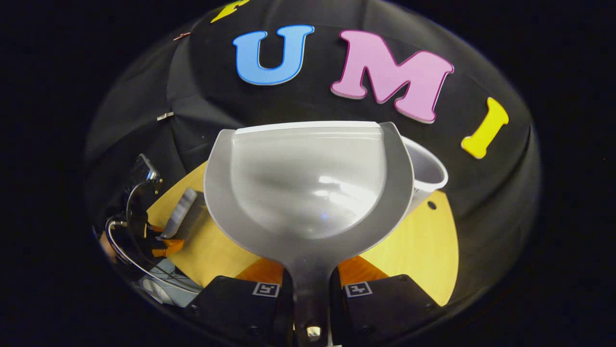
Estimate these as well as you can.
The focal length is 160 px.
Q: What is the depth value of the grey dustpan at [308, 183]? Round it. Tell me briefly.
A: About 16 centimetres.
Q: The surface at [420, 226] vs the surface at [339, 209]: is the first one nearer the camera? Write 1 for yes and 0 for no.
A: 0
Q: Tell me how far into the scene the surface at [389, 156] sits, measured from the camera. Round it. Tell me briefly.
A: The camera is 15 centimetres from the surface at [389, 156].
Q: Estimate the distance from the camera to the surface at [322, 169]. Round it. Tell me briefly.
A: It's 16 centimetres away.
Q: Determine the distance from the surface at [365, 169] to the grey dustpan at [308, 183]. Round it. Tell me briefly.
A: Straight line: 6 centimetres.
Q: Can you tell how far the surface at [365, 169] is from the camera? Round it. Tell me briefly.
A: The depth is 16 centimetres.
